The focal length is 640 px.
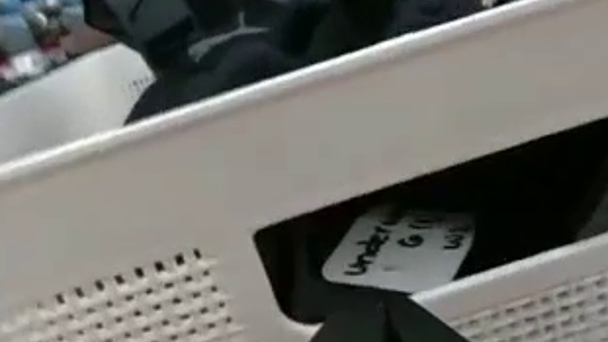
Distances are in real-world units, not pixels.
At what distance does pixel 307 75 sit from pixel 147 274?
0.050 metres

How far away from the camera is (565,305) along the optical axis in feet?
0.443

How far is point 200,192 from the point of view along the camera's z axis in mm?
119

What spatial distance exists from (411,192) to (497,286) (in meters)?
0.066

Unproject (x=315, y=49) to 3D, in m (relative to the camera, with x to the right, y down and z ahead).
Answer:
(0.005, -0.046, 0.244)

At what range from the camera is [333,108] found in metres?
0.114

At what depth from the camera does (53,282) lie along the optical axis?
0.406ft

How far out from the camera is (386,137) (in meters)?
0.117

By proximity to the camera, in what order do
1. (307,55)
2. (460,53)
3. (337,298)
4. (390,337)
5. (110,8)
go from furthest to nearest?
1. (110,8)
2. (307,55)
3. (337,298)
4. (460,53)
5. (390,337)

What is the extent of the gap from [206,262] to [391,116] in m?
0.046

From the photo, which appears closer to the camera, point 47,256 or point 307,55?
point 47,256

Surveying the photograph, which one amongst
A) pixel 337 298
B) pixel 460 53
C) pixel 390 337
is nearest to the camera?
pixel 390 337

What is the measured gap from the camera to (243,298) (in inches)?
5.03

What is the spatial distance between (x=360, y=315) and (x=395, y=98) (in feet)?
0.139

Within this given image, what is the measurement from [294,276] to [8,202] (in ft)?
0.268

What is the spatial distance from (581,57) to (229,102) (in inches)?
2.55

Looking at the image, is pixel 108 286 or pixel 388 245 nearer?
pixel 108 286

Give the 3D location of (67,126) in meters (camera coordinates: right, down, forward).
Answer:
(-0.128, -0.024, 0.347)

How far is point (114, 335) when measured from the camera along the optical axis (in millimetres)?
129

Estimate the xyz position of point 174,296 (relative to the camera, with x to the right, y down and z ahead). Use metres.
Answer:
(-0.026, 0.025, 0.126)

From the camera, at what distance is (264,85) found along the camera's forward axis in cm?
11.3

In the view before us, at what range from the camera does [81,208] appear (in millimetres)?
118

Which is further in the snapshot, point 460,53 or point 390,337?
point 460,53
